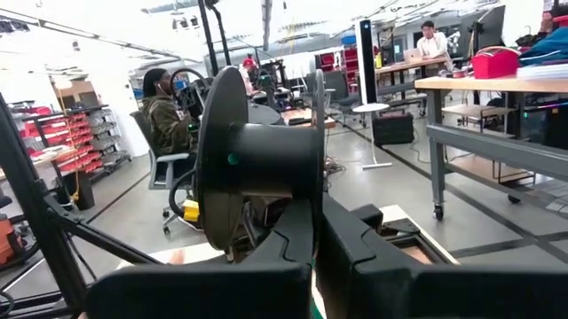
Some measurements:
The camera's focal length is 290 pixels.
The surface at (533, 231) is at a depth of 1.78 metres.
When the surface at (507, 207) and the surface at (508, 20) are compared by distance to the camera, the closer is the surface at (507, 207).
Seen from the camera, the surface at (153, 233) lies at a depth of 2.65 metres.
The surface at (80, 204) appears at a camera distance of 3.52 metres.
The z-distance from the camera to the surface at (90, 44) is 5.14 metres.
The camera is separated from the surface at (59, 55) by 4.79 metres.
